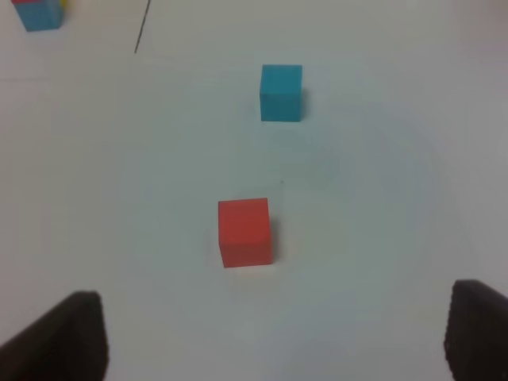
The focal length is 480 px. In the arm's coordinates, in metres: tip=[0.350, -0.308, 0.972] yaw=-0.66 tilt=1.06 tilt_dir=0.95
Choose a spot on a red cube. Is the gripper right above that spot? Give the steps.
Red cube: at (244, 232)
Where the gripper would land: below the picture
Gap right in the picture ~ -0.023 m
Gap up in the picture ~ 0.153 m
Picture right, in the arm's axes = (cos(yaw), sin(yaw)) = (cos(-0.66), sin(-0.66)) = (0.790, -0.613)
Picture up, in the arm's axes = (-sin(yaw), cos(yaw)) = (0.613, 0.790)
Move = gap right * picture right + gap up * picture up = -0.023 * (0.790, -0.613) + 0.153 * (0.613, 0.790) = (0.076, 0.135) m
Target = tip + move = (0.350, -0.308) + (0.076, 0.135) = (0.426, -0.173) m
Length of the move = sqrt(0.076**2 + 0.135**2) = 0.155 m
Lined up (within 0.02 m)? 0.155 >= 0.02, so no
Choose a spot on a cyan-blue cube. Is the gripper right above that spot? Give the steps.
Cyan-blue cube: at (282, 93)
Where the gripper would land: below the picture
Gap right in the picture ~ 0.013 m
Gap up in the picture ~ 0.309 m
Picture right, in the arm's axes = (cos(yaw), sin(yaw)) = (cos(-0.66), sin(-0.66)) = (0.790, -0.613)
Picture up, in the arm's axes = (-sin(yaw), cos(yaw)) = (0.613, 0.790)
Move = gap right * picture right + gap up * picture up = 0.013 * (0.790, -0.613) + 0.309 * (0.613, 0.790) = (0.200, 0.236) m
Target = tip + move = (0.350, -0.308) + (0.200, 0.236) = (0.550, -0.072) m
Length of the move = sqrt(0.200**2 + 0.236**2) = 0.309 m
Lined up (within 0.02 m)? 0.309 >= 0.02, so no
